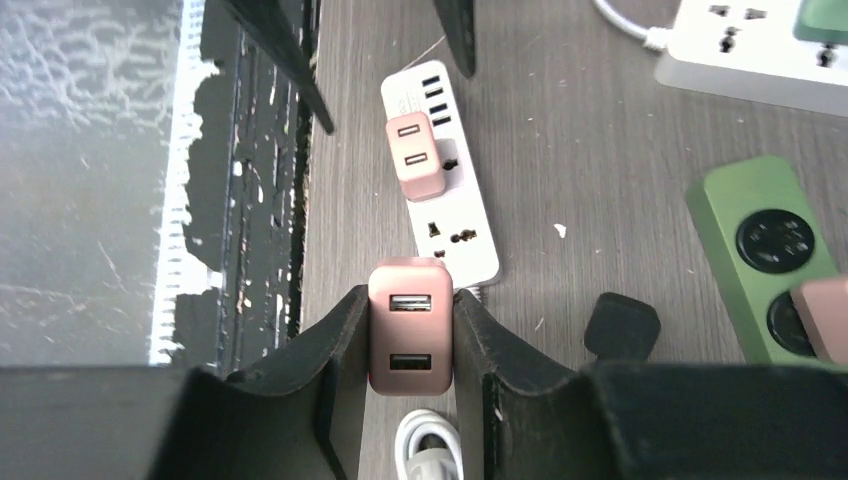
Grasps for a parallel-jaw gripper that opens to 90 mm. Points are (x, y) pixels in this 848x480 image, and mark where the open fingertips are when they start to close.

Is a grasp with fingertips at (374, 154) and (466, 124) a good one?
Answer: Yes

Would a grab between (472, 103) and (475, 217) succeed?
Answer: No

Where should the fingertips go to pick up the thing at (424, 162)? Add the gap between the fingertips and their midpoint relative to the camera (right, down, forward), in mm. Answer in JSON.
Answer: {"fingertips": [[388, 172], [463, 153]], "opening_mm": 49, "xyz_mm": [4, -52, 271]}

